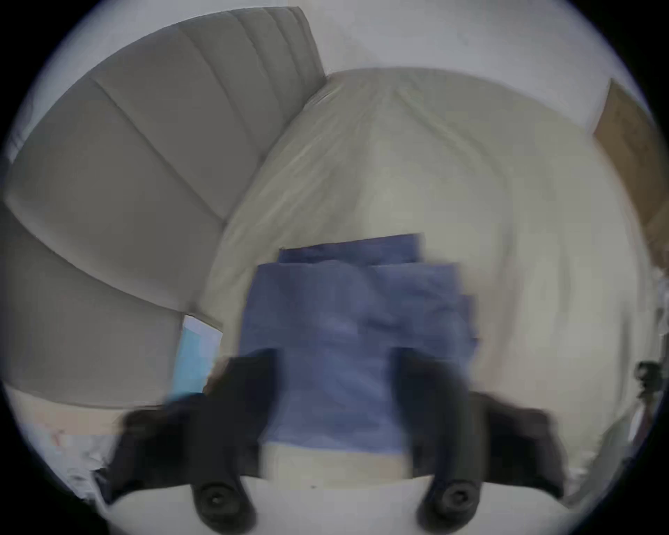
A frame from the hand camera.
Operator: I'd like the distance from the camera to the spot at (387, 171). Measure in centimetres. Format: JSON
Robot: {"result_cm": 27.7}
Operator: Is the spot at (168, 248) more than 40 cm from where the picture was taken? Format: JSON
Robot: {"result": false}
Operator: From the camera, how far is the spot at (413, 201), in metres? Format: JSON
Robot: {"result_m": 0.247}
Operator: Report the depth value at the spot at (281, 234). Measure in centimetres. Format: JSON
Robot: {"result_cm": 27.0}
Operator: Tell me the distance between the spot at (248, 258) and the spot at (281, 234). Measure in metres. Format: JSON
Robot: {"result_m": 0.058}
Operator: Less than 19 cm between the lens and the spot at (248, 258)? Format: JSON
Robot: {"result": false}
